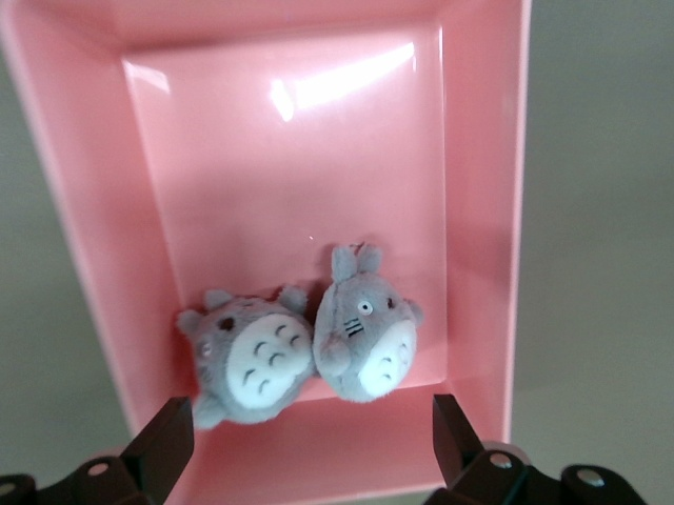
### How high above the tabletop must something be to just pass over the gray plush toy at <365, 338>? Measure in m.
Its top is 0.079 meters up.

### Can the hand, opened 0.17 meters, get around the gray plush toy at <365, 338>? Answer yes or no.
yes

